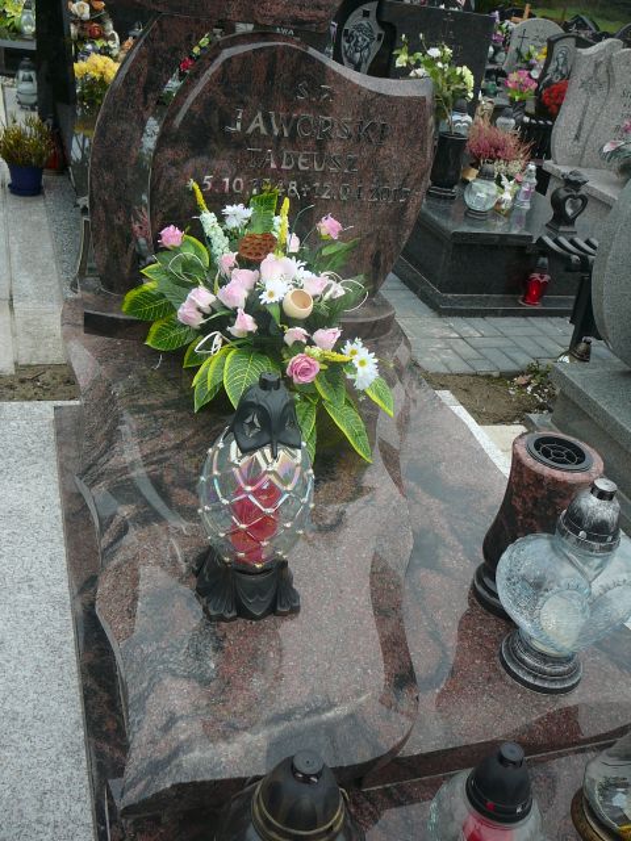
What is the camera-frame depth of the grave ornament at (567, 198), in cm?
381.9
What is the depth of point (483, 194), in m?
3.782
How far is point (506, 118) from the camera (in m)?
5.692
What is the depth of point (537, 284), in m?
3.710
